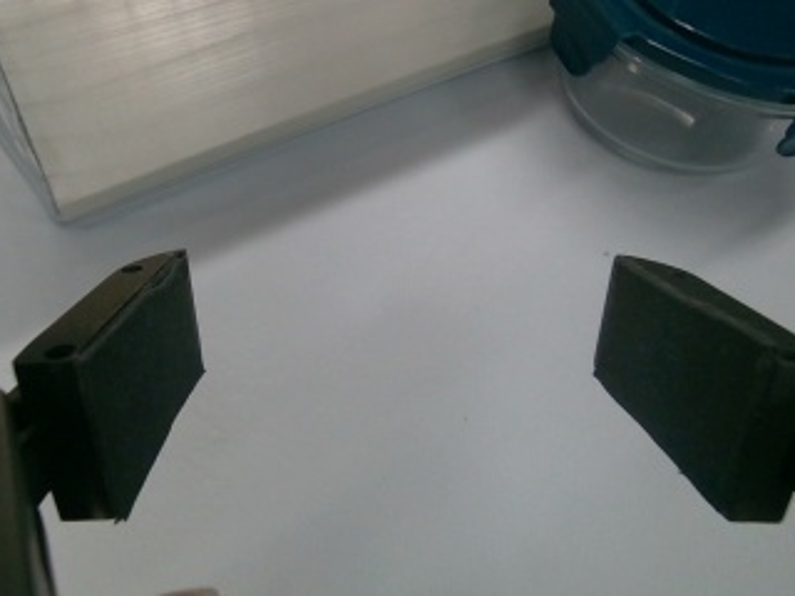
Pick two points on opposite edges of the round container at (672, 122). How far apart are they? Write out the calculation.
Actual size ≈ 10.9 cm
Edge pixels: (562, 79), (773, 153)
Size in pixels = √((773 − 562)² + (153 − 79)²) = 224 px
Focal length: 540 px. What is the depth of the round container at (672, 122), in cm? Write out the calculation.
Depth = focal length × actual size ÷ size in pixels = 540 × 10.9 ÷ 224 = 26.3 cm
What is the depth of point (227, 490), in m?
0.184
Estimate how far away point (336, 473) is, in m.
0.190
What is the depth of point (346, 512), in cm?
18.3
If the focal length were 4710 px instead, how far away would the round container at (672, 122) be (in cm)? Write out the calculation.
Depth = focal length × actual size ÷ size in pixels = 4710 × 10.9 ÷ 224 = 229.2 cm
